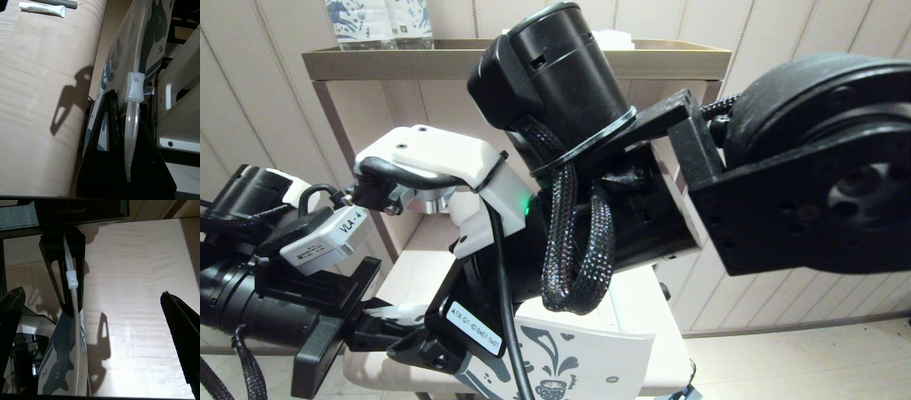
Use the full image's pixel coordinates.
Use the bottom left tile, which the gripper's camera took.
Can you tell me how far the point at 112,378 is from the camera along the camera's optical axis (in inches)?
11.04

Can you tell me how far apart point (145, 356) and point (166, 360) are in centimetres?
3.5

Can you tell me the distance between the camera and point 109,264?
1.051 ft

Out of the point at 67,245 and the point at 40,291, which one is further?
the point at 40,291

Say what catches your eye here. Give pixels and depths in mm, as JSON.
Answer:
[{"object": "slider", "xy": [71, 279], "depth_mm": 136}]

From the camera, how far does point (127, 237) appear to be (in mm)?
338

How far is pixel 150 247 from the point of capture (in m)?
0.341

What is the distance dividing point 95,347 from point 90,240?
7.40 inches

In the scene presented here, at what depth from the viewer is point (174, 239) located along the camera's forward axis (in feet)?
1.159

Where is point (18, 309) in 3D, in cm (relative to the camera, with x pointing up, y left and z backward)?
(-0.5, 4.7, -9.8)

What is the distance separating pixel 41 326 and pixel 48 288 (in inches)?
14.15

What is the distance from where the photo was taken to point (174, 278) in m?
0.335

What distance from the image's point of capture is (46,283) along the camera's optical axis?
107.4 cm

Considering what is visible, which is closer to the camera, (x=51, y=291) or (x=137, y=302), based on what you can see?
(x=137, y=302)

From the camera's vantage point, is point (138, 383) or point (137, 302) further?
point (137, 302)

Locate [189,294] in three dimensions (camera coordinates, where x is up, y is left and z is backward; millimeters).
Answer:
(10, -155, -334)

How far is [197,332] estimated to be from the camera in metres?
0.085

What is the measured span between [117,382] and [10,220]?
25.8 cm
